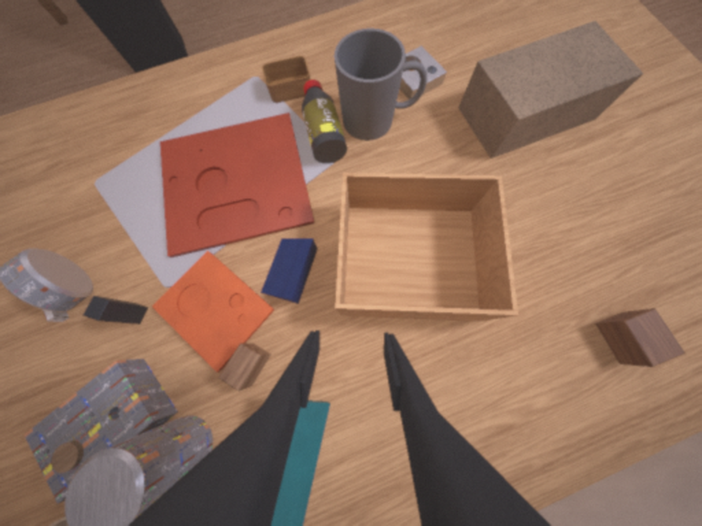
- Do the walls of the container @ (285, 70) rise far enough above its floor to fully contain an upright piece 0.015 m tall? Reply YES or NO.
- YES
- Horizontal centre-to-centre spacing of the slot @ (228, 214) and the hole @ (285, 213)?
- 0.087 m
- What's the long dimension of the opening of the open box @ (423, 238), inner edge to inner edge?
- 0.181 m
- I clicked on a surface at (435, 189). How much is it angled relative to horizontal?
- 90 degrees
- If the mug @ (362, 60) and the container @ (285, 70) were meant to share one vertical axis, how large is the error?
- 0.151 m
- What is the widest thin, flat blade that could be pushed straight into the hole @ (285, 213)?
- 0.022 m
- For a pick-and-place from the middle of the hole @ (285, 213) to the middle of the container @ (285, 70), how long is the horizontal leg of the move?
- 0.245 m
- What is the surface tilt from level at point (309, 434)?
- 42 degrees
